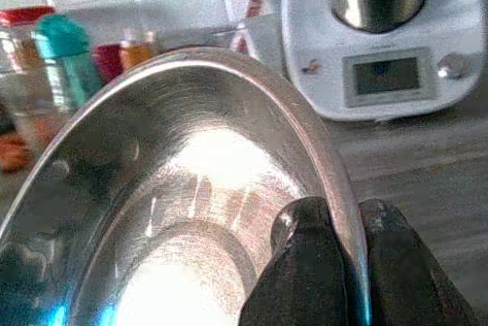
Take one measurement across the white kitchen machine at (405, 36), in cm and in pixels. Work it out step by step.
Physical span ≈ 29.0 cm
Edge pixels: (283, 36), (486, 36)
Span in pixels = 486 − 283 = 203 px
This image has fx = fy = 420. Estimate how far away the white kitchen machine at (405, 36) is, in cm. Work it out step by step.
Distance from the camera = focal length × physical span / span in pixels = 420 × 29.0 / 203 = 60.0 cm
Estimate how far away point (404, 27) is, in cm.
60.7
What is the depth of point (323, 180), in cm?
8.5
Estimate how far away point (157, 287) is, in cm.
15.2
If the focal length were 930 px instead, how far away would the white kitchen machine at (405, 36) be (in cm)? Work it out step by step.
Distance from the camera = focal length × physical span / span in pixels = 930 × 29.0 / 203 = 132.9 cm
